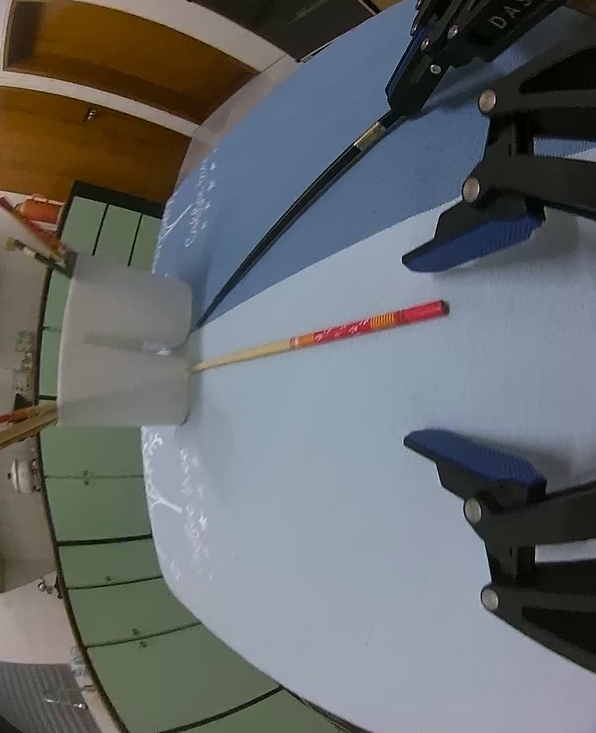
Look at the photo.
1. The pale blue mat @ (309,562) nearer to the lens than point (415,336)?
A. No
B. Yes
A.
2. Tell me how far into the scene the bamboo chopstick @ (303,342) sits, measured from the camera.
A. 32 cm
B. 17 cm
B.
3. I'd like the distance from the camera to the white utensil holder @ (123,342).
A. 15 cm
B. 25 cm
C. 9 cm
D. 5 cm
B.
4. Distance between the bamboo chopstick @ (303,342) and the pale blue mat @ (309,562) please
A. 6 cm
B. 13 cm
B.
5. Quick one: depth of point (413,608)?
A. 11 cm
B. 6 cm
A.
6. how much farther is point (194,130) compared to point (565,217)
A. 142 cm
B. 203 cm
B.
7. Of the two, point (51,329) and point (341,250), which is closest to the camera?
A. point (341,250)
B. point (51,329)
A.
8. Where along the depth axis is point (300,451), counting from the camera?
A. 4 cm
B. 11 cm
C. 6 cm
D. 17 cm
D.
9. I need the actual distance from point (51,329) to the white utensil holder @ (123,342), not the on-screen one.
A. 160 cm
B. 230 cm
A.
